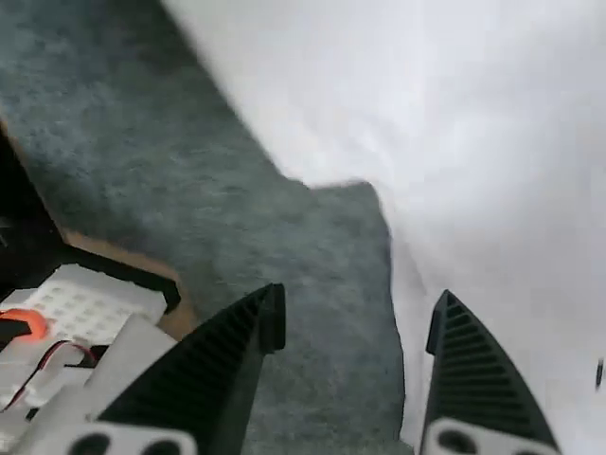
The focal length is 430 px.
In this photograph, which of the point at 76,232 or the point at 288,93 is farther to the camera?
the point at 76,232

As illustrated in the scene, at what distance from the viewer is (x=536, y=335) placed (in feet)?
0.74

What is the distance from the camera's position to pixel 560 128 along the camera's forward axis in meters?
0.17

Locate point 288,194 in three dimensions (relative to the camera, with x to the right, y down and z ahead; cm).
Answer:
(-1.1, -1.5, 19.7)

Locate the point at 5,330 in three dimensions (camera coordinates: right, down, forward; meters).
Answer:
(-0.163, 0.054, 0.225)

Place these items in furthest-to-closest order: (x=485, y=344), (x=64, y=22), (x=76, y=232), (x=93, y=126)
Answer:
(x=76, y=232) > (x=93, y=126) > (x=64, y=22) > (x=485, y=344)

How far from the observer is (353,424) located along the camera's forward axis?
0.27 metres

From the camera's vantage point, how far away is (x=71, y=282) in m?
0.22

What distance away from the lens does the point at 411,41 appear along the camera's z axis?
162 mm

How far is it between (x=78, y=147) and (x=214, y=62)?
7.7cm

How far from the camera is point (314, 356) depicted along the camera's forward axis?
24.6cm

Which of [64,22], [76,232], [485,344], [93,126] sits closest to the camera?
[485,344]

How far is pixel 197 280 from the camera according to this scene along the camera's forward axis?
22.6 cm

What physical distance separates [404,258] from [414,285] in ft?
0.06

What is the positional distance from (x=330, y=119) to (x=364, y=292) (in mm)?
91

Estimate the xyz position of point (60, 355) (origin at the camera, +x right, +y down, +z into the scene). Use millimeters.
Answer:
(-130, 66, 220)

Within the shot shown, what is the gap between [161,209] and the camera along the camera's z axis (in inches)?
8.15

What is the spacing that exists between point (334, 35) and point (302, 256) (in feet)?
0.33

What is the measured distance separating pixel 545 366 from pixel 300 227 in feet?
0.52

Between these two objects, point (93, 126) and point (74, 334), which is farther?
point (74, 334)

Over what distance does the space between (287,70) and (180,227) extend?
92 millimetres

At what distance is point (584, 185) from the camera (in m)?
0.18
